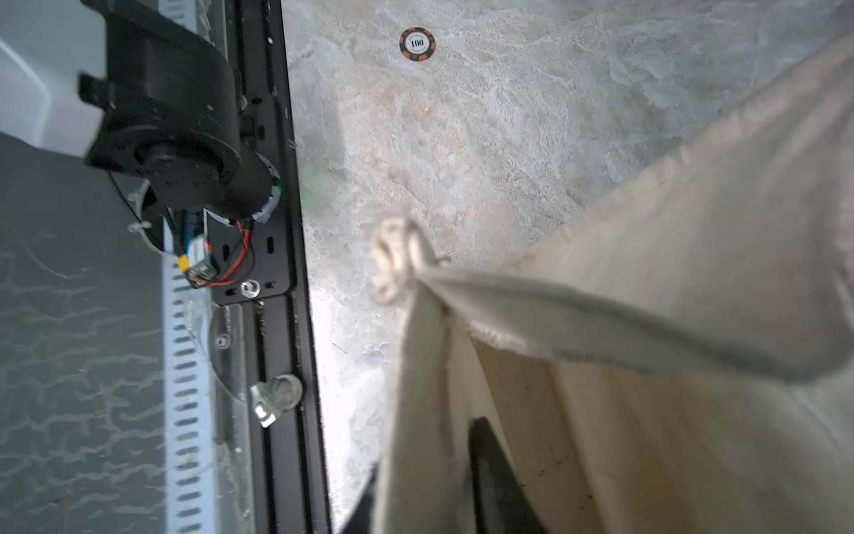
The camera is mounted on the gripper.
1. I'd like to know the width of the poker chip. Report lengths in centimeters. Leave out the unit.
4.2
